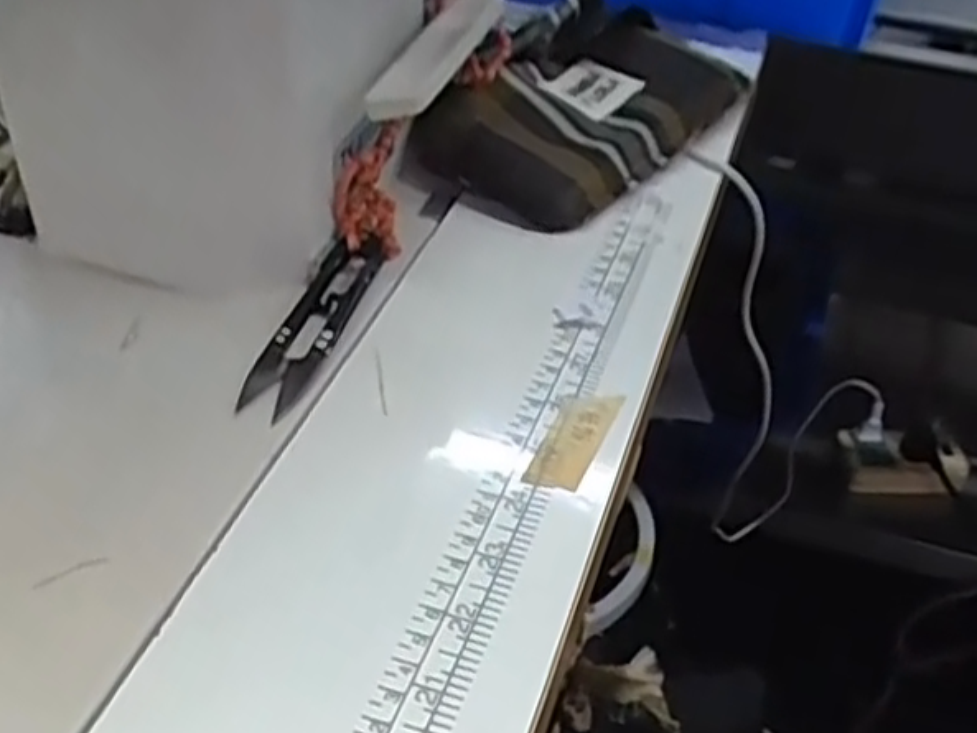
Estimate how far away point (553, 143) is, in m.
0.48
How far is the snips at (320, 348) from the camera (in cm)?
38.4
